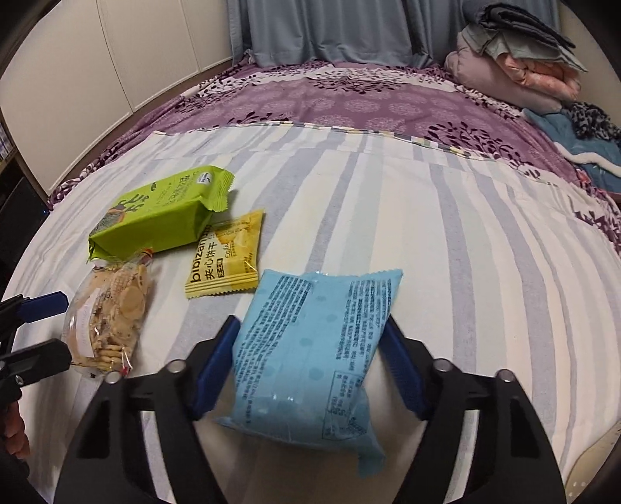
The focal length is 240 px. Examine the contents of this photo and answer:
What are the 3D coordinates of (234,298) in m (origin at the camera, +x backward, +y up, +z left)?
(-0.142, -0.026, 0.047)

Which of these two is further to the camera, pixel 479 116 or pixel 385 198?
pixel 479 116

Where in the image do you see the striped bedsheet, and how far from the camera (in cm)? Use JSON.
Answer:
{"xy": [485, 271], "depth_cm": 13.7}

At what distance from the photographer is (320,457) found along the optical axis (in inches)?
3.27

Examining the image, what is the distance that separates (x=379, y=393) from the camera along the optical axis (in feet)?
0.328

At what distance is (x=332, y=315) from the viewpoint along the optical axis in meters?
0.111

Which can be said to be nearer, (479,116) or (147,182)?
(147,182)

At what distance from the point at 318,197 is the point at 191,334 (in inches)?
5.79

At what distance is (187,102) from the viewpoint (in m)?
0.743

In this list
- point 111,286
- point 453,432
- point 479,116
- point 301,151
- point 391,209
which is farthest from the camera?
point 479,116

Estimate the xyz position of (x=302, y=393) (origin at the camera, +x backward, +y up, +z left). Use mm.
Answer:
(-82, -54, 3)

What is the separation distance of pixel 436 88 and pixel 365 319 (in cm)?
95.8

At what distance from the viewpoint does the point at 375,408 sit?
9.5 cm

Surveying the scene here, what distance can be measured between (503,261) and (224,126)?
1.912 ft

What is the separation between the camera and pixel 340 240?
166mm

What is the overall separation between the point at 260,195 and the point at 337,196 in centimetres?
7.0

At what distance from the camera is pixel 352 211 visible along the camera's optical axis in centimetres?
18.7

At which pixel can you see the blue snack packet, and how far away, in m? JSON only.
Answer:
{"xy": [310, 356], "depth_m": 0.095}

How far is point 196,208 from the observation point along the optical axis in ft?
0.499
